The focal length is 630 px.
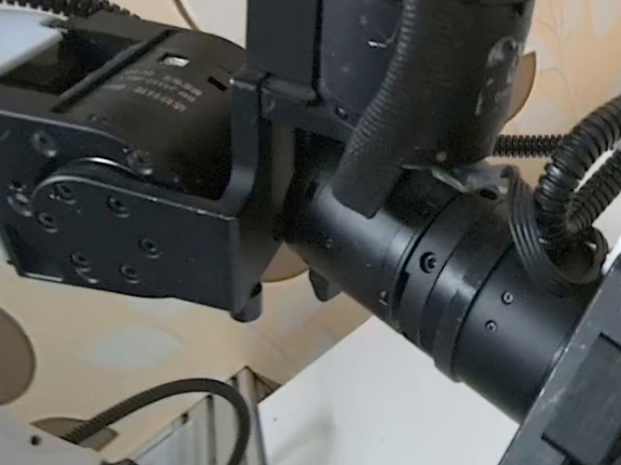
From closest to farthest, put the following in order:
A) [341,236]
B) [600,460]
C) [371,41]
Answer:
[600,460], [371,41], [341,236]

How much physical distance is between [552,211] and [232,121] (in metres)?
0.095

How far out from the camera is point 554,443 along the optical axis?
0.143 metres

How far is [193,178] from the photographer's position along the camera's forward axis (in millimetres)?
209

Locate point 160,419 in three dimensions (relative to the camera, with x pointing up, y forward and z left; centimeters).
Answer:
(-18.8, 77.1, 14.3)

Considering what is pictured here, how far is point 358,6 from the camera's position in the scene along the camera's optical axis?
16.8 cm

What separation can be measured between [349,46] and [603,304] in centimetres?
9.1

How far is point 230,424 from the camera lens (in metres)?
0.699

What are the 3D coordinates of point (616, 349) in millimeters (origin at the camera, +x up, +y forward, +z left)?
(-26, 136, -71)

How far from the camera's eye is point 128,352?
75.0 cm

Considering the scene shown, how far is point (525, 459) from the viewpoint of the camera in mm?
148

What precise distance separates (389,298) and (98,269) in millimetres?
88

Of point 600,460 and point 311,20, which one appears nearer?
point 600,460

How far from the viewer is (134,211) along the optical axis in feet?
0.688

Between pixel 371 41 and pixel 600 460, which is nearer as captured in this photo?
pixel 600 460

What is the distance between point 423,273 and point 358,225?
0.027 metres

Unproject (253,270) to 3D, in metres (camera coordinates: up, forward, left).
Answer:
(-0.011, 0.218, 0.015)

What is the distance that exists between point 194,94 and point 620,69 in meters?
0.662

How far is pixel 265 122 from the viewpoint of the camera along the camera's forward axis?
0.649 feet

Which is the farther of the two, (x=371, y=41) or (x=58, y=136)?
(x=58, y=136)

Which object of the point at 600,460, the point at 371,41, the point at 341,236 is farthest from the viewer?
the point at 341,236

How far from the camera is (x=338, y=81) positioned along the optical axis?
180 mm

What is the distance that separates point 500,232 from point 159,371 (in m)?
0.631
